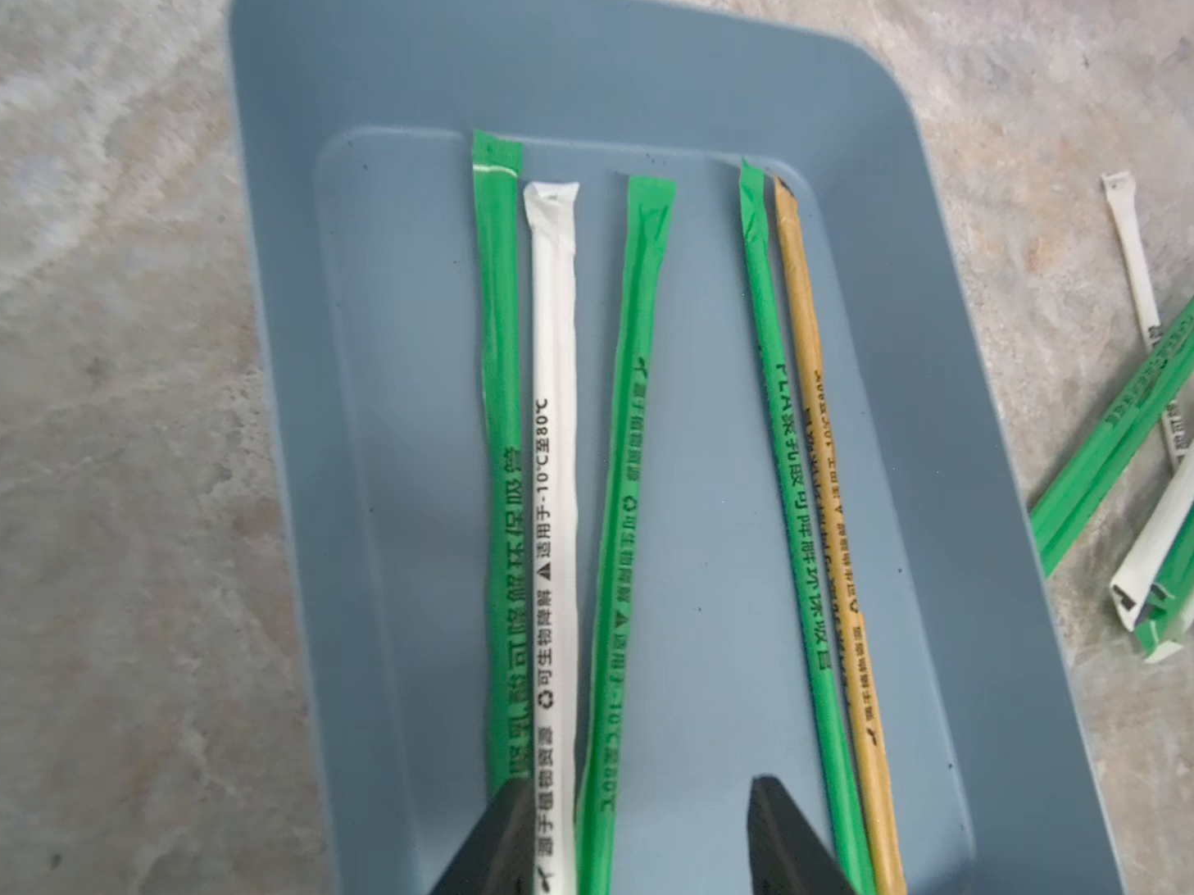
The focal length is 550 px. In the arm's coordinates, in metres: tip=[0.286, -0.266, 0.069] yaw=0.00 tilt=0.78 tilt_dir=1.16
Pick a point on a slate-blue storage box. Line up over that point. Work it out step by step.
Slate-blue storage box: pixel (398, 410)
Spot straight below the gripper: (582, 744)
Offset right in the image ≈ -0.049 m
Offset up in the image ≈ 0.076 m
Image right, in the arm's axes = (cos(yaw), sin(yaw)) = (cos(0.00), sin(0.00)) = (1.000, 0.000)
Image up, in the arm's axes = (-sin(yaw), cos(yaw)) = (0.000, 1.000)
Move = offset right · image right + offset up · image up = -0.049 · (1.000, 0.000) + 0.076 · (0.000, 1.000) = (-0.049, 0.076) m
Goal = tip + move = (0.286, -0.266) + (-0.049, 0.076) = (0.237, -0.190) m
Distance to move = √((-0.049)² + 0.076²) = 0.090 m
Lined up before moving (within 0.02 m)? 0.090 ≥ 0.02, so no
